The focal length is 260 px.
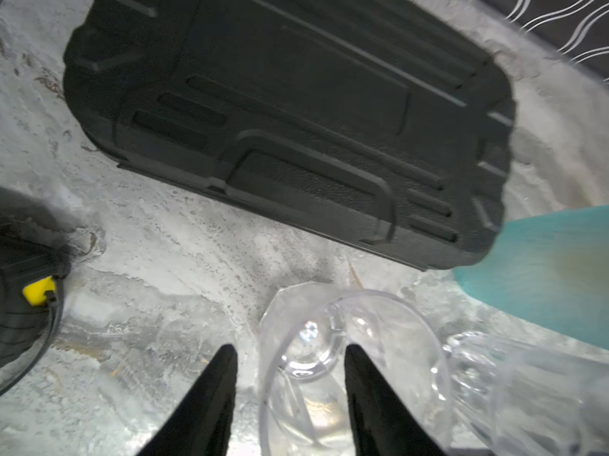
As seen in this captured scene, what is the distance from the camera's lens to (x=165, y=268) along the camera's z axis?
166 mm

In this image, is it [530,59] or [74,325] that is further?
[530,59]

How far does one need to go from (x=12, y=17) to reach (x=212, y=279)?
0.662ft

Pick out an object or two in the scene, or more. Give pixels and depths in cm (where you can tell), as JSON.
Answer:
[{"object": "short clear tumbler", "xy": [395, 347]}, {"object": "marble desk", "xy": [170, 257], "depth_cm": 16.7}]

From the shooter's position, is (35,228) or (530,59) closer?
(35,228)

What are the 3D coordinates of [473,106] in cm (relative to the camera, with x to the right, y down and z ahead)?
(10.3, -7.0, 15.9)

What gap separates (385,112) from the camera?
141mm

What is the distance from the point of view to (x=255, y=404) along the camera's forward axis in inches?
7.02

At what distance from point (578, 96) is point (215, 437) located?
1.434 feet

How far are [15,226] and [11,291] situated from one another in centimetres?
5.0

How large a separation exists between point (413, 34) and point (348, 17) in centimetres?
4.2

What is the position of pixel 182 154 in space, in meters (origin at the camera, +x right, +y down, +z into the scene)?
(-0.056, -0.032, 0.114)

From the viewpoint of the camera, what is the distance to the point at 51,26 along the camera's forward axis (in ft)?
0.502

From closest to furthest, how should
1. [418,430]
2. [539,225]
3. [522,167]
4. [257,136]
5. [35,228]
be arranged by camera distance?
[418,430], [257,136], [35,228], [539,225], [522,167]

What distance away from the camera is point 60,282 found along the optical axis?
0.138m

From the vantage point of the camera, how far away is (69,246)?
5.96 inches

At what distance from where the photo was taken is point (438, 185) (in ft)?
0.485

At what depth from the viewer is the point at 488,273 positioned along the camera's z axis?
0.193m
